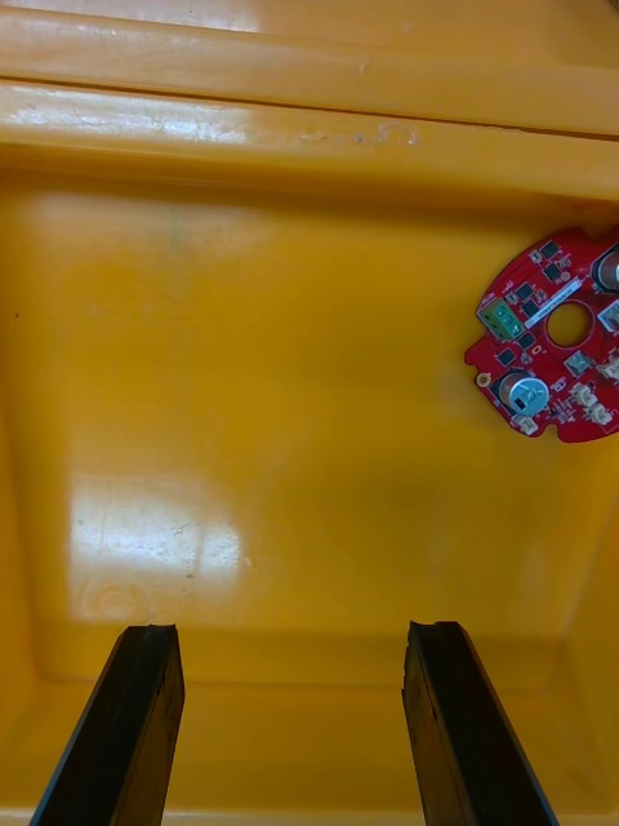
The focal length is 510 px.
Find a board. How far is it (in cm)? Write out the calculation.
Pixel: (550, 342)
Edges: (541, 241), (541, 433)
Apparent size = 433 - 241 = 192 px
Real size: about 8.2 cm
Depth = focal length * real size / apparent size = 510 * 8.2 / 192 = 21.8 cm
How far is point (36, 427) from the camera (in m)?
0.23
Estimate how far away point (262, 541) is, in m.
0.26
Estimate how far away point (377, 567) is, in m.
0.27
